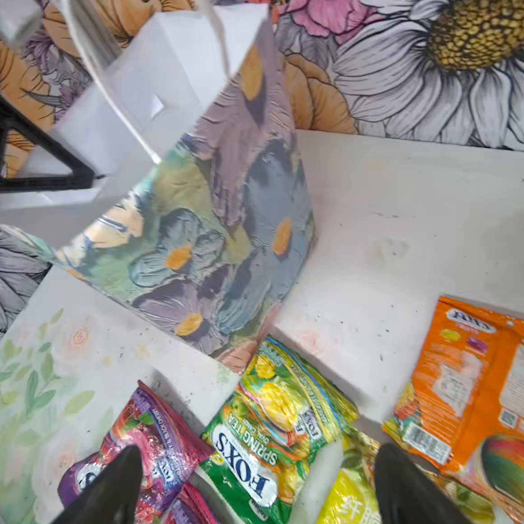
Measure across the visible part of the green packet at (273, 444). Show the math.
Real size ~ 11.1 cm
Edge pixels: (220, 408), (309, 468)
Size in the image = sqrt((309 - 220)**2 + (468 - 408)**2) = 107 px
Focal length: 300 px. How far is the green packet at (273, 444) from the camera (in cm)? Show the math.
Depth = focal length * real size / size in the image = 300 * 11.1 / 107 = 31.1 cm
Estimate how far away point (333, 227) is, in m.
0.426
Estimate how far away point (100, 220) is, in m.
0.165
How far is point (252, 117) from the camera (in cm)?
20.7
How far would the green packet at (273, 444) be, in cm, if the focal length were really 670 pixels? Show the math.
Depth = focal length * real size / size in the image = 670 * 11.1 / 107 = 69.5 cm
